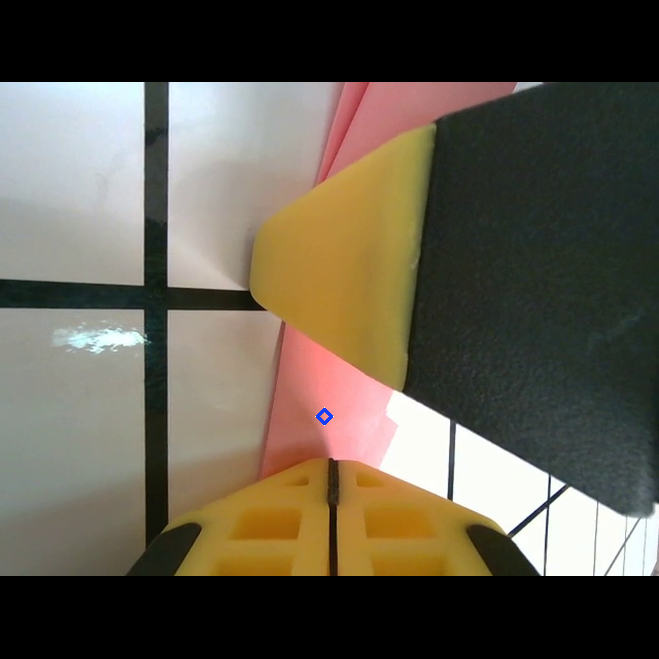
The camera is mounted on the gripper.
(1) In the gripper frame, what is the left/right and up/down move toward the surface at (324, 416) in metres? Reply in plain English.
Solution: It needs 0.002 m left and 0.011 m up.
